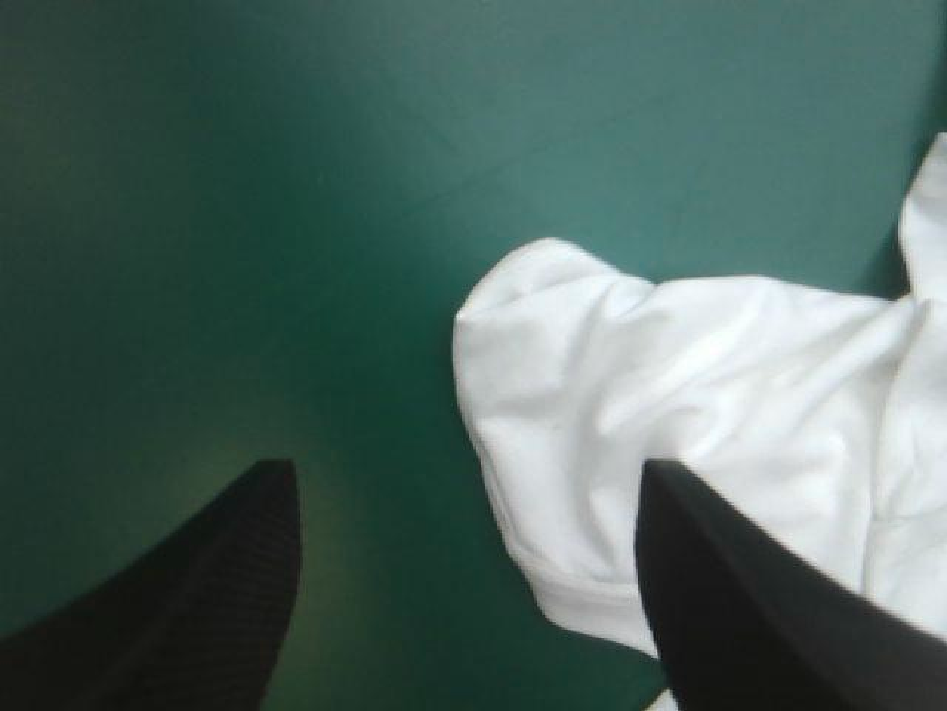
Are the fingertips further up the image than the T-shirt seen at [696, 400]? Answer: No
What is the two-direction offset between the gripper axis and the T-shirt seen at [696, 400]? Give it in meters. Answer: Right by 0.076m, down by 0.040m
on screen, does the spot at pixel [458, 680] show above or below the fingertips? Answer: Below
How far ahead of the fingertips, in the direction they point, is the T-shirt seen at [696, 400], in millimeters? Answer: About 117mm
